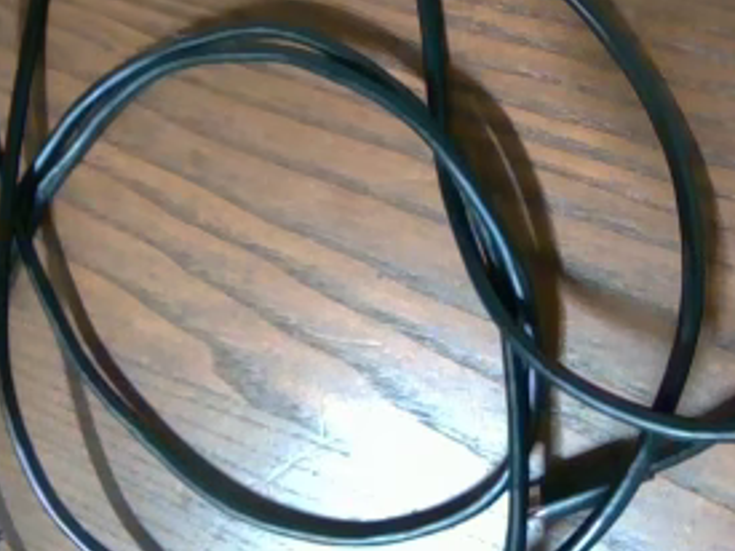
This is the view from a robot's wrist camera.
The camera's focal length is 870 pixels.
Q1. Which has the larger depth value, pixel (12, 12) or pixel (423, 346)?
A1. pixel (12, 12)

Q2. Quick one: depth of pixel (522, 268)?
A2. 19.0 cm

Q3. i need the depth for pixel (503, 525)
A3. 21.0 cm

